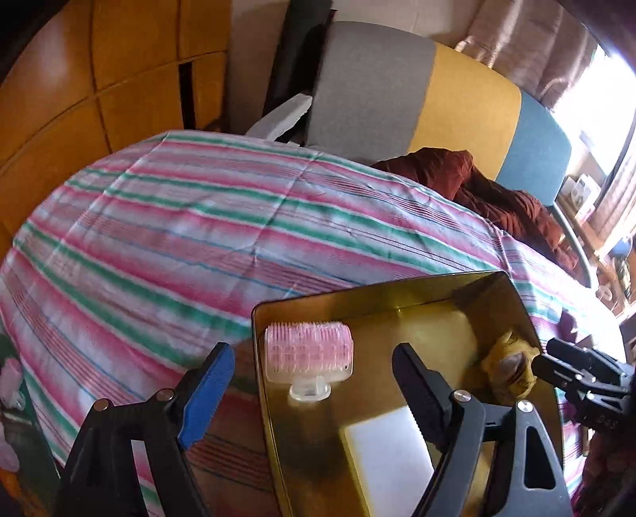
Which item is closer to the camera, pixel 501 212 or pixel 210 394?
pixel 210 394

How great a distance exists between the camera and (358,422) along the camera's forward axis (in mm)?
173

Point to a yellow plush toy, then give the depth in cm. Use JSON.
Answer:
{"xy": [509, 370], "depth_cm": 16.4}

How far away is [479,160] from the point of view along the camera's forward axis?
2.245 ft

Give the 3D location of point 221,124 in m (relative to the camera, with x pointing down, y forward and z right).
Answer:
(-0.767, 0.981, -0.455)

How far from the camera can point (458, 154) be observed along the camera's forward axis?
438 mm

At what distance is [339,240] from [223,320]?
15.6 centimetres

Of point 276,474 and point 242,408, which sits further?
point 242,408

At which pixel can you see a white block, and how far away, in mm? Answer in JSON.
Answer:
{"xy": [390, 457], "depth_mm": 139}

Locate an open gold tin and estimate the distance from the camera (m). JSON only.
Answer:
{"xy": [497, 286], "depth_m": 0.227}

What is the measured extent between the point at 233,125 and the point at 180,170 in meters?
0.979

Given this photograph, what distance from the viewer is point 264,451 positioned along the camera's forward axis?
0.153 meters

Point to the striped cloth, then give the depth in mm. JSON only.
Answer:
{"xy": [199, 239], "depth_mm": 262}

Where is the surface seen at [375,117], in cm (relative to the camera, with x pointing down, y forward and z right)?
(-56.1, 70.2, 21.9)

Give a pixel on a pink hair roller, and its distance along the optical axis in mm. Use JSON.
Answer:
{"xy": [308, 356], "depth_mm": 172}

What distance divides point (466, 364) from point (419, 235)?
176mm

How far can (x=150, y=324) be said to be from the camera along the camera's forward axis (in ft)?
0.646

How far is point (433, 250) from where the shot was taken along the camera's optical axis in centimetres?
29.2

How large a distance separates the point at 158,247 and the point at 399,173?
452 mm

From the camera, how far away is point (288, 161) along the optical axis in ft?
1.213

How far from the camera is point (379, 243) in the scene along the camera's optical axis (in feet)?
0.941

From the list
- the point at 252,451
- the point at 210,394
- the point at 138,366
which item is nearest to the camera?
the point at 210,394
